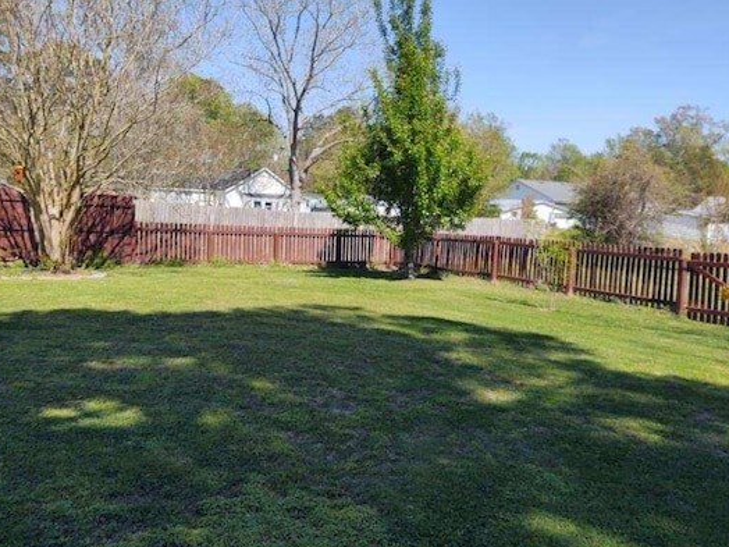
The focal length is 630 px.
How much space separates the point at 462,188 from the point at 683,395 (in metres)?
10.5

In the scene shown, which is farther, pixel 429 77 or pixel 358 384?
pixel 429 77

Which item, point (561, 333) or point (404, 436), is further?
point (561, 333)

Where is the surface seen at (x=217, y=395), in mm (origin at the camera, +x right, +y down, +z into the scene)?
(-1085, 903, 4606)

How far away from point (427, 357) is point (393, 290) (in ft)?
22.2

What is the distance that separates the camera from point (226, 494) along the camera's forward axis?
3047mm

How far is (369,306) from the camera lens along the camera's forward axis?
33.1ft

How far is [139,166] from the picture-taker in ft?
49.2

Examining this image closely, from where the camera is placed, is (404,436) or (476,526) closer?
(476,526)

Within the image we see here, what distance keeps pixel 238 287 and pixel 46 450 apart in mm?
8807

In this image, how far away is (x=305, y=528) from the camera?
279 cm

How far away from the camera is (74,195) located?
45.9 feet

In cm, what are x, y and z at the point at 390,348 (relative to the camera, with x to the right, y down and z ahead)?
(27, 80, 668)

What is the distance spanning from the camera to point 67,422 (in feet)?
12.7

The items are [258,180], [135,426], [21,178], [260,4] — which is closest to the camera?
[135,426]

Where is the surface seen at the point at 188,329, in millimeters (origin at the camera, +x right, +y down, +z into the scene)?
(-2044, 644, 7217)

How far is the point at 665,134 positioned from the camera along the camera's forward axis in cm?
7235

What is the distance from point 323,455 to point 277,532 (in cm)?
91

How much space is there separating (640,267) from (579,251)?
1438mm

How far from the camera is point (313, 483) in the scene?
3250mm

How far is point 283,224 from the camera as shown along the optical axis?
23473 millimetres

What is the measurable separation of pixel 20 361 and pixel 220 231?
544 inches

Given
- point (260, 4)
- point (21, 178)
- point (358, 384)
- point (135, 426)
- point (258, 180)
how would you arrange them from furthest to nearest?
point (258, 180), point (260, 4), point (21, 178), point (358, 384), point (135, 426)
